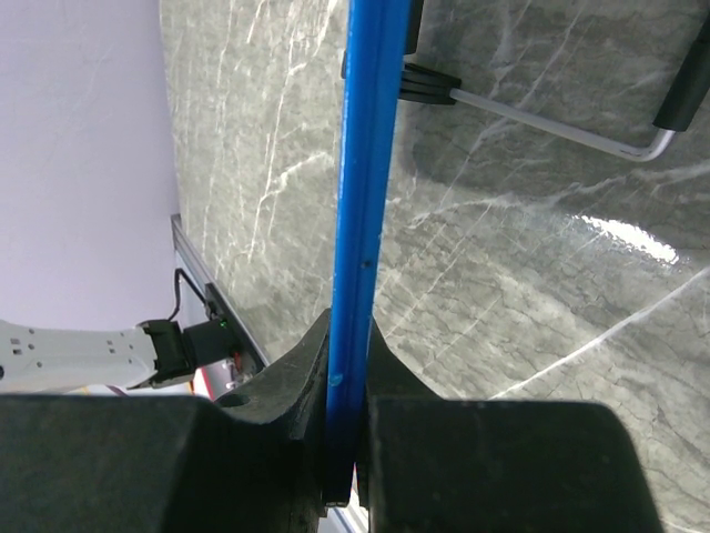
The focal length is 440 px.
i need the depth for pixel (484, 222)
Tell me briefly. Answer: From the lens, pixel (484, 222) is about 226 millimetres away.
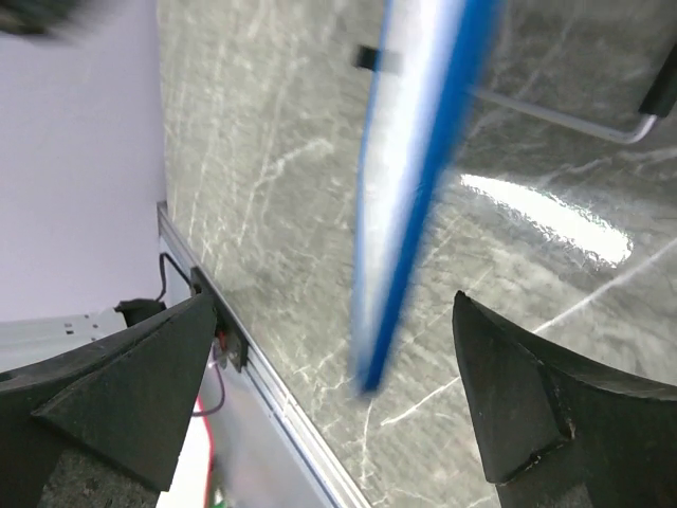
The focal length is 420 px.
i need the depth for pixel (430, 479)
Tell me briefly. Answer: From the lens, pixel (430, 479) is about 330 millimetres away.
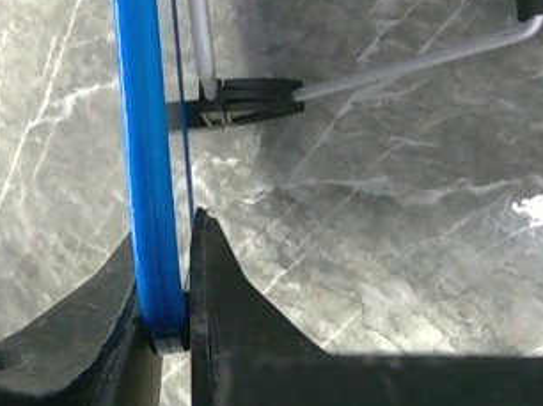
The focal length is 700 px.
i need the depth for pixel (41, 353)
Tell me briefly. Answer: From the lens, pixel (41, 353) is about 75 millimetres away.
